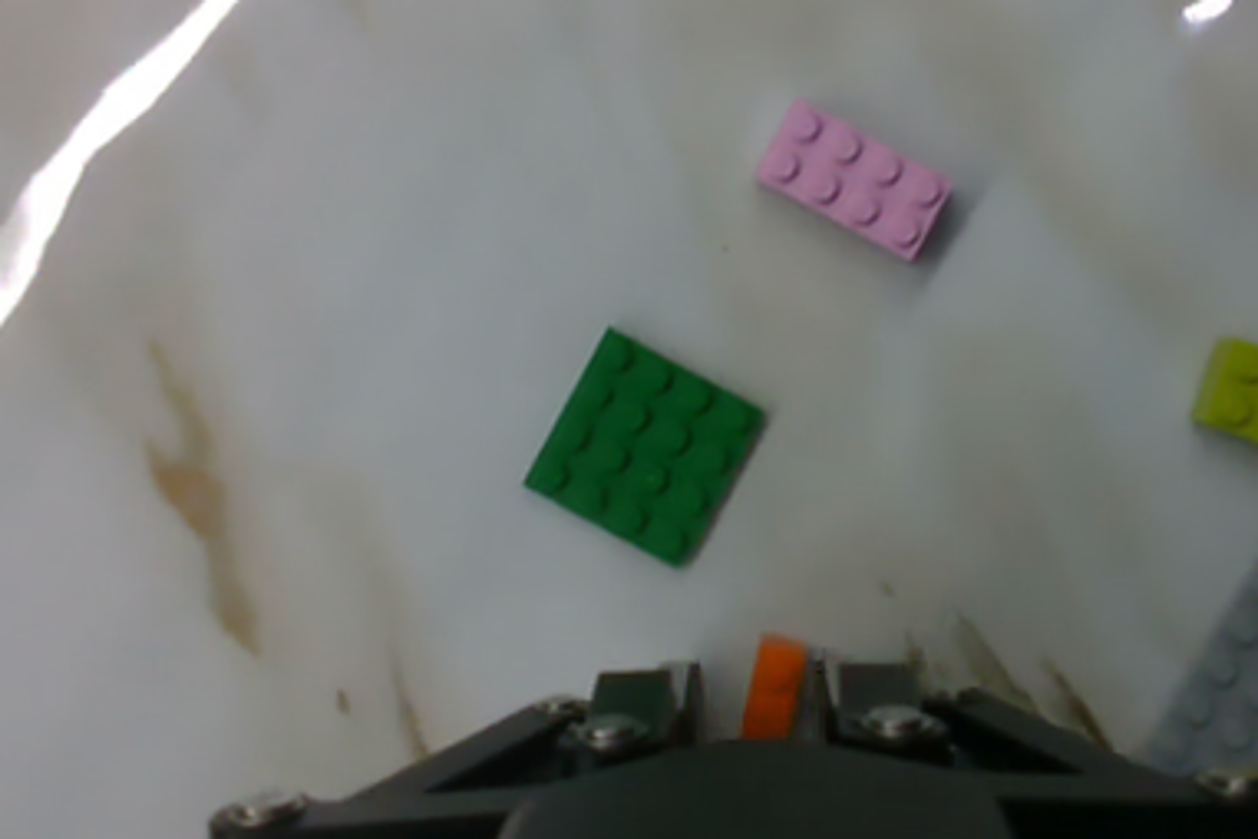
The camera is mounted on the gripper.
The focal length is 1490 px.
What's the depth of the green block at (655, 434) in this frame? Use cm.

Maybe 26.1 cm.

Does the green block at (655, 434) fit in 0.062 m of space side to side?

yes

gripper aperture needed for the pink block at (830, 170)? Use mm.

15 mm, roughly.

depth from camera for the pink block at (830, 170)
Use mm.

259 mm, roughly.

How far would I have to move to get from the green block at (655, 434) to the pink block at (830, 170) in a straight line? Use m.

About 0.055 m, straight-line.

